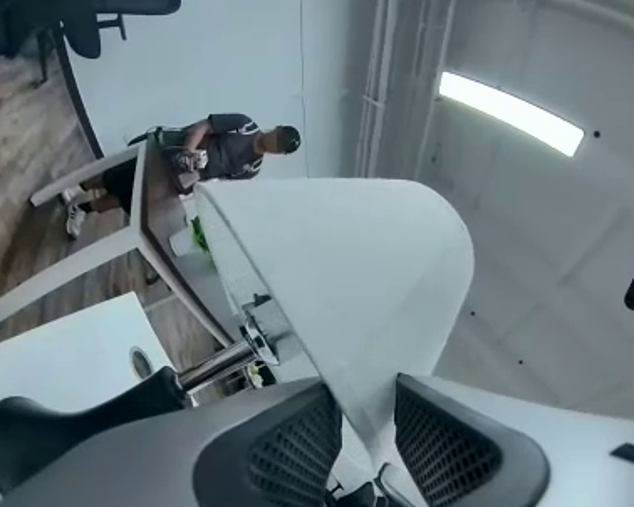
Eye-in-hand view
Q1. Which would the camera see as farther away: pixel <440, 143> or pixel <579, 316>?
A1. pixel <440, 143>

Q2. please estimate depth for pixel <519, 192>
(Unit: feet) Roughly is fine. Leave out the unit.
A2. 7

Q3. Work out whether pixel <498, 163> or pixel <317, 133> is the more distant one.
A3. pixel <317, 133>

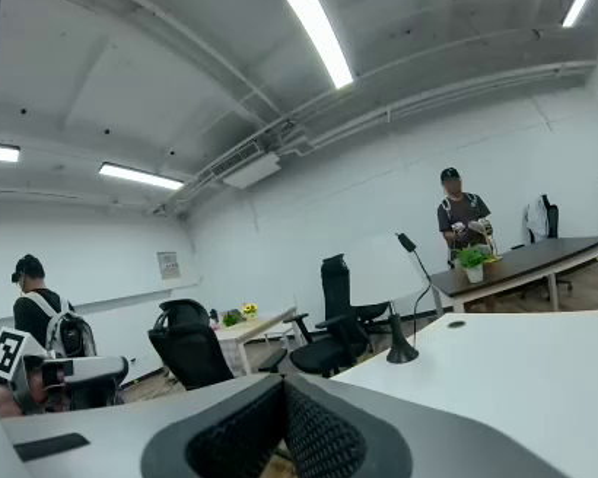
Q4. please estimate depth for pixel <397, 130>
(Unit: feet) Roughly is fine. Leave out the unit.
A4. 10

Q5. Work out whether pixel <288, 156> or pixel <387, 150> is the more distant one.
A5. pixel <288, 156>

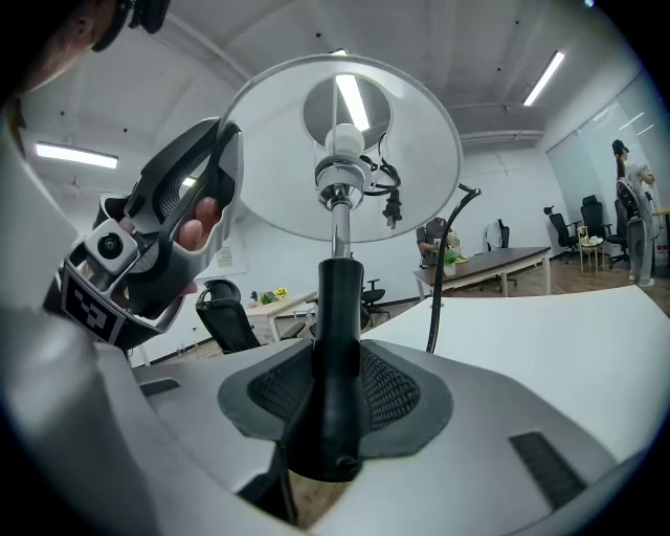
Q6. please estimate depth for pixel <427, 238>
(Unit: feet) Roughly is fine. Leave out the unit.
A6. 6

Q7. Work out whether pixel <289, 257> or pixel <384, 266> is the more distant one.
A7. pixel <289, 257>

